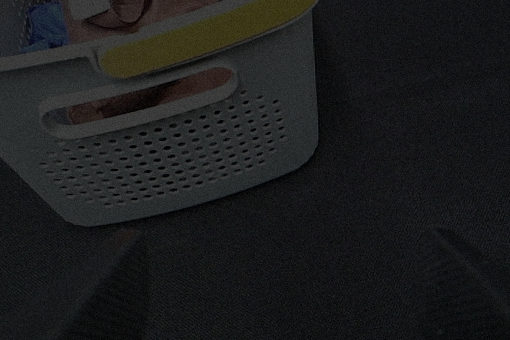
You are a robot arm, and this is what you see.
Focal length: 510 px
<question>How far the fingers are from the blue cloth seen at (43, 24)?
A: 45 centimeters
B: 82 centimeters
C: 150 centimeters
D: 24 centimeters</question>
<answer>A</answer>
